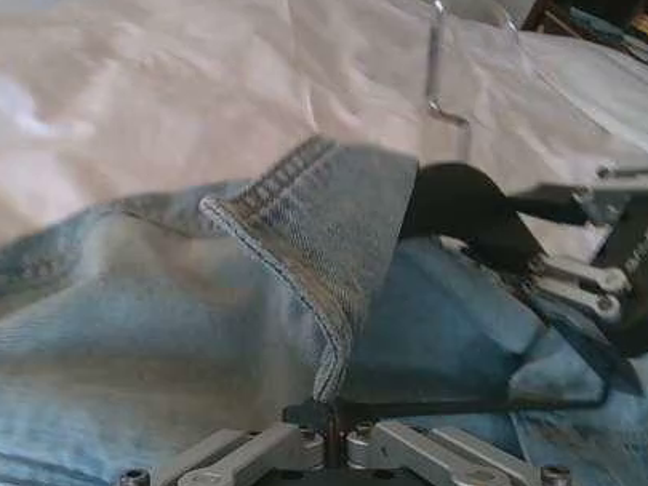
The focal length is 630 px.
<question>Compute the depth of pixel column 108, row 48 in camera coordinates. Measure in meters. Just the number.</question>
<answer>0.666</answer>
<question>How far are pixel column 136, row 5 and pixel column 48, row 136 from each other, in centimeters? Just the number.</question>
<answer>38.4</answer>
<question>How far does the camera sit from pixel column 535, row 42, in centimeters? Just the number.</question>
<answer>153.2</answer>
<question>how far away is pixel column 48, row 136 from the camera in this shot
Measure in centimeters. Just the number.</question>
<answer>48.8</answer>
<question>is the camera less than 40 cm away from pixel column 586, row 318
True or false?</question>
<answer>True</answer>
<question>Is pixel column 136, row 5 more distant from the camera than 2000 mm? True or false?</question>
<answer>False</answer>
